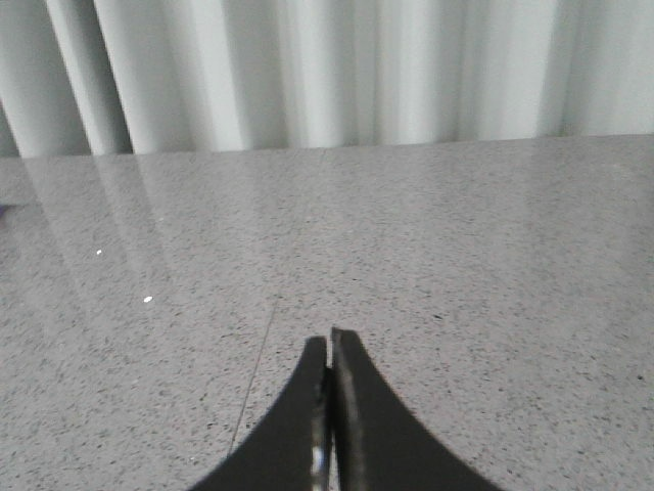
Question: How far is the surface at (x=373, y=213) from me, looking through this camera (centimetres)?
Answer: 51.4

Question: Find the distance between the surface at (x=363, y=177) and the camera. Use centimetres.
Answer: 59.6

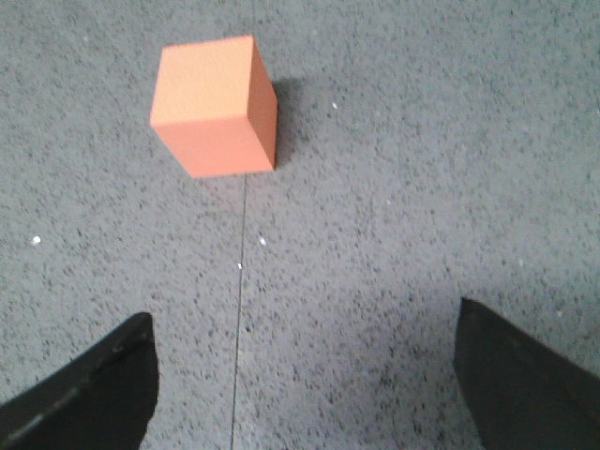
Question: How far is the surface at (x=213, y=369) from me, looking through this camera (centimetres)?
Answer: 26.6

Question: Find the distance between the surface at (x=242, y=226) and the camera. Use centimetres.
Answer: 30.3

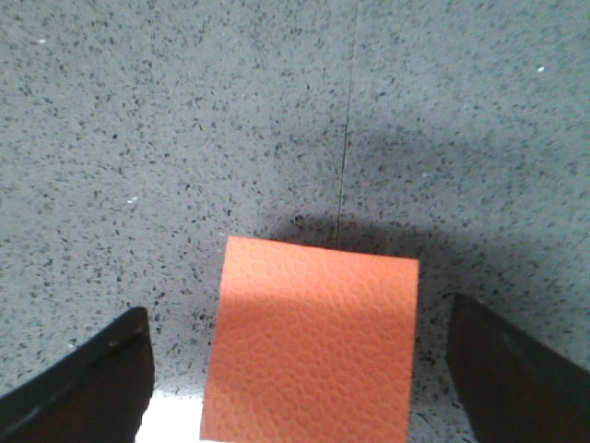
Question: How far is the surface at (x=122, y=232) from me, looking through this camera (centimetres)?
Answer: 20.6

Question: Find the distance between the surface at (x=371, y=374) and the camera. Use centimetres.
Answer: 13.5

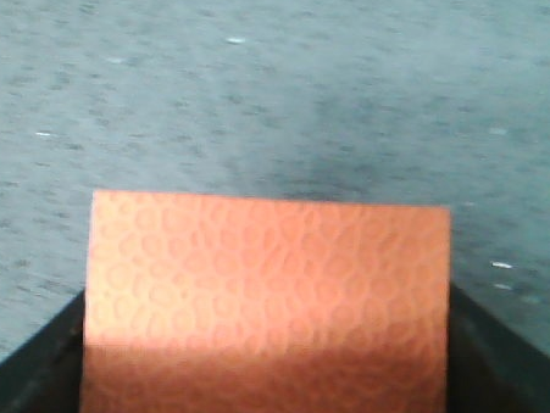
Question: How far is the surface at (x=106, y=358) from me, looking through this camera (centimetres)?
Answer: 9.6

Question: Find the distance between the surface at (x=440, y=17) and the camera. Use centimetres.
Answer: 24.7

